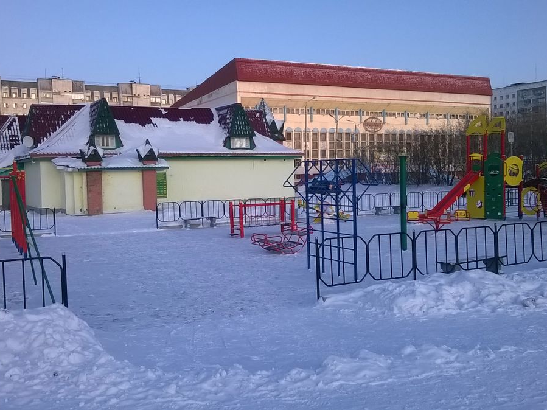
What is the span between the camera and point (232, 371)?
639 centimetres

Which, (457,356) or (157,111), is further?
(157,111)

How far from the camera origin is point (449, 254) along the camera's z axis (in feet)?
50.0

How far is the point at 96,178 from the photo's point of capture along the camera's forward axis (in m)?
31.2

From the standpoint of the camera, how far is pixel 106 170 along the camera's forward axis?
31354 millimetres

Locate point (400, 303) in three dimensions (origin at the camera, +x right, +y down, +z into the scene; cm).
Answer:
(196, 152, 910)

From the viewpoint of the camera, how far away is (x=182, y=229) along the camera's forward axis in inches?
947

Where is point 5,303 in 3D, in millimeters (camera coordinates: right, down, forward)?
(-4528, 1672, 9926)

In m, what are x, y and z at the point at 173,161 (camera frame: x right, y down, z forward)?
(-5.98, -2.61, 35.27)

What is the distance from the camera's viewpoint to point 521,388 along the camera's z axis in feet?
18.7

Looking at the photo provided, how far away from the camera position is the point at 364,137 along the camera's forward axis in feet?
256

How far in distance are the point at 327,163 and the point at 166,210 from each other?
19.0 metres

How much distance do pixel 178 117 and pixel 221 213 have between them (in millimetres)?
12256

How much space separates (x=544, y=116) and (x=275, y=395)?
205 feet

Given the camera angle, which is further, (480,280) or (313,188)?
(313,188)

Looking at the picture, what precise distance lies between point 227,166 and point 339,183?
24.9 metres

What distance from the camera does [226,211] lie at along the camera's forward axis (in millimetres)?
30669

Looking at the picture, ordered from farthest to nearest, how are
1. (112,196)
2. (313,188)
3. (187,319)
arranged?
(112,196), (313,188), (187,319)

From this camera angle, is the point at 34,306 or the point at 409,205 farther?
the point at 409,205

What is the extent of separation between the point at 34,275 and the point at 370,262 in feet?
25.1

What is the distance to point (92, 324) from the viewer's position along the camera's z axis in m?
9.13

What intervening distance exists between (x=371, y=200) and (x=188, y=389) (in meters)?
32.4

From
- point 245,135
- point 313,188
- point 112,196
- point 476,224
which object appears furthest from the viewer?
point 245,135
